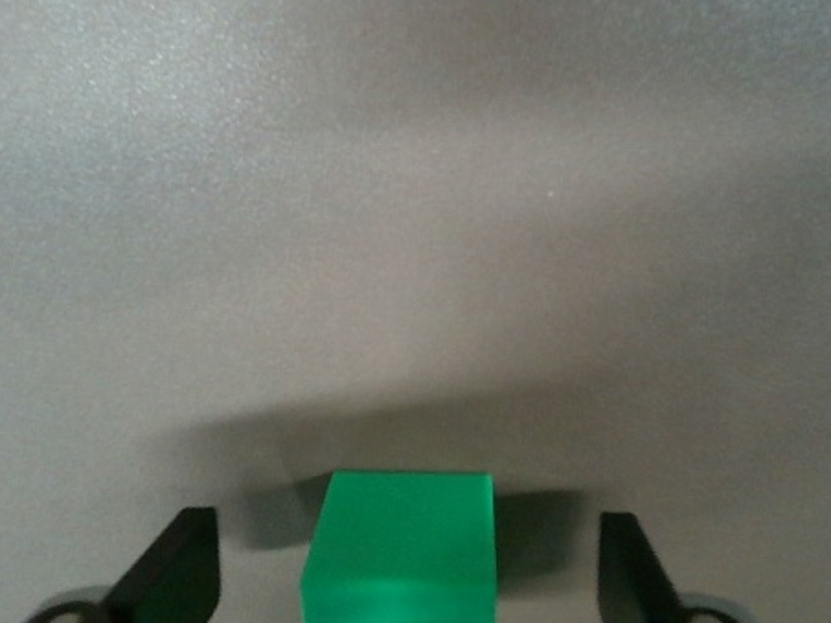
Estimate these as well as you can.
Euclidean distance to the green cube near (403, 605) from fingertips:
4.2 centimeters
